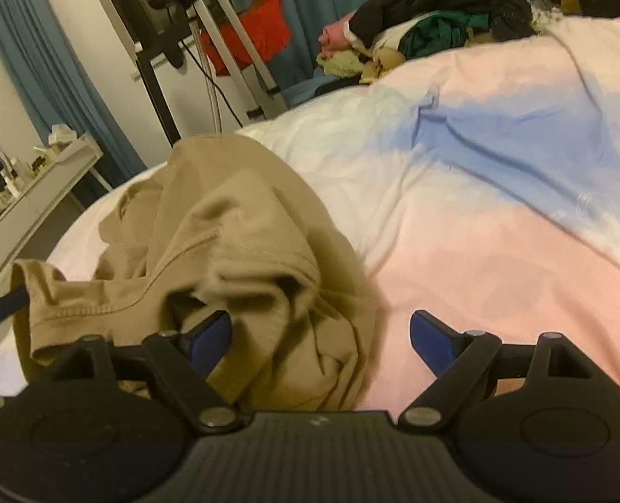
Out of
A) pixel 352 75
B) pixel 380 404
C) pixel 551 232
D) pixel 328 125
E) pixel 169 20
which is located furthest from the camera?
pixel 169 20

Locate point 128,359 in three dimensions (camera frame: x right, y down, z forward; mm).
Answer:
(-47, 29, 80)

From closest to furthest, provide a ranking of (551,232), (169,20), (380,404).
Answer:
(380,404) → (551,232) → (169,20)

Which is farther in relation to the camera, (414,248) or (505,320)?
(414,248)

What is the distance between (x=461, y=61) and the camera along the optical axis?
1.300ft

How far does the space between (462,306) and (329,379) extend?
9.3 centimetres

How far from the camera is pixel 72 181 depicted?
1322mm

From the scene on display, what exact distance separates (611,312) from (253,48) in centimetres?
116.1

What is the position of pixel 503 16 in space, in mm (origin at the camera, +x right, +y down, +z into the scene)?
(582, -705, 760)

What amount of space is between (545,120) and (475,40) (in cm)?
84.7

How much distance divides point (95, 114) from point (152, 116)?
314mm

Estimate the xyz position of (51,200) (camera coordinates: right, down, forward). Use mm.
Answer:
(-1106, -199, 1183)

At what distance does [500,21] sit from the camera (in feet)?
2.526

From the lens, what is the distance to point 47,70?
49.22 inches

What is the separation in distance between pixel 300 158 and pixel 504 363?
332mm

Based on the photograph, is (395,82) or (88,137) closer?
(395,82)

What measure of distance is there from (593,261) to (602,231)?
1.01 inches

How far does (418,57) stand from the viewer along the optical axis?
35.18 inches

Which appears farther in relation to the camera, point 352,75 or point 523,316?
point 352,75

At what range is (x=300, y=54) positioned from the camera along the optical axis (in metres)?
1.273

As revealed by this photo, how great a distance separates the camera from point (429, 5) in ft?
2.665

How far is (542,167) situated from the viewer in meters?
0.220

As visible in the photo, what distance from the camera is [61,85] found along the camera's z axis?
132.9cm
